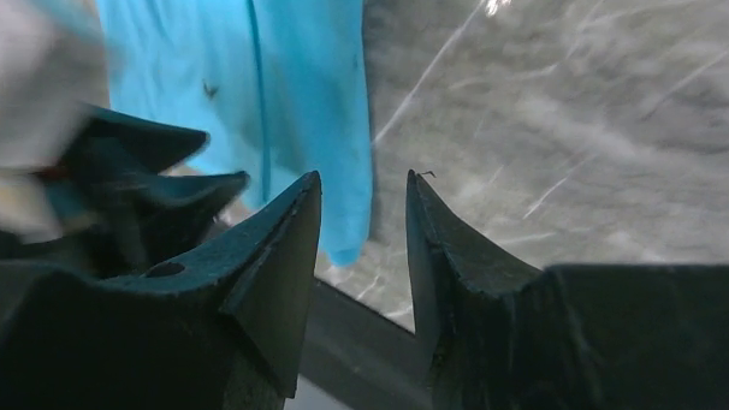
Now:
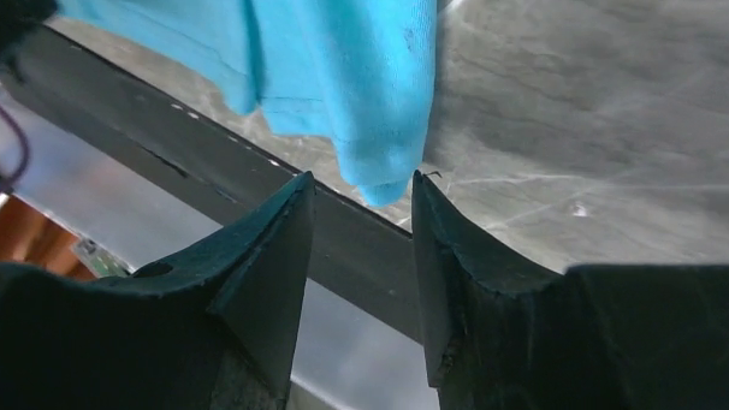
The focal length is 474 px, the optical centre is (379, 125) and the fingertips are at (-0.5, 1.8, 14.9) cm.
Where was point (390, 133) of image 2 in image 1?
[348, 212]
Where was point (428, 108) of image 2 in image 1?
[369, 198]
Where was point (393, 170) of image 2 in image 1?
[350, 239]
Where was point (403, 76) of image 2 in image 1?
[354, 177]
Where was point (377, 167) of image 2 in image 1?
[339, 237]
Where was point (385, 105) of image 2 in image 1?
[345, 195]
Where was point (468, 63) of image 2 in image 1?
[389, 170]
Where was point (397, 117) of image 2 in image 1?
[351, 201]
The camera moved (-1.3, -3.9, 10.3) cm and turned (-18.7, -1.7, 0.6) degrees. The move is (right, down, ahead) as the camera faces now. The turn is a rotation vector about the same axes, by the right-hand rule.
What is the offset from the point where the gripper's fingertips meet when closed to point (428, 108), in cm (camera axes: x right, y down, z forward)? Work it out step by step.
Match in image 1: (369, 198)
Lens distortion: small
Without the rotation = (369, 198) rotated by (18.7, 1.7, -0.6) degrees = (383, 42)
Disparity in y = 42 - 108 = -66 px
Pixels from centre = 42 - 125 = -83 px
Depth = (focal length * move down - pixels from centre * move ahead) / disparity = (474 * (-3.9) - (-83) * 10.3) / (-66) = (-1848.6 - (-854.9)) / (-66) = -993.7 / (-66) = 15.1 cm
Right of the camera = (x - centre x) * depth / focal length = (428 - 379) * 15.1 / 474 = 1.6 cm
Down from the camera = (y - centre y) * depth / focal length = (108 - 125) * 15.1 / 474 = -0.5 cm
Offset = (right, down, depth) - fingertips = (1.6, -0.5, 15.1) - (-0.5, 1.8, 14.9) = (2.1, -2.3, 0.2) cm
Is that point where the fingertips would close? no
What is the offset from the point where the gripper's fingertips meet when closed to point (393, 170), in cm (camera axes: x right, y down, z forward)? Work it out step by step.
Match in image 1: (350, 239)
Lens distortion: small
Without the rotation = (350, 239) rotated by (18.7, 1.7, -0.6) degrees = (365, 82)
Disparity in y = 82 - 170 = -88 px
Pixels from centre = 82 - 125 = -43 px
Depth = (focal length * move down - pixels from centre * move ahead) / disparity = (474 * (-3.9) - (-43) * 10.3) / (-88) = (-1848.6 - (-442.9)) / (-88) = -1405.7 / (-88) = 16.0 cm
Right of the camera = (x - centre x) * depth / focal length = (393 - 379) * 16.0 / 474 = 0.5 cm
Down from the camera = (y - centre y) * depth / focal length = (170 - 125) * 16.0 / 474 = 1.5 cm
Offset = (right, down, depth) - fingertips = (0.5, 1.5, 16.0) - (-0.5, 1.8, 14.9) = (1.0, -0.3, 1.1) cm
Is that point where the fingertips would close? maybe
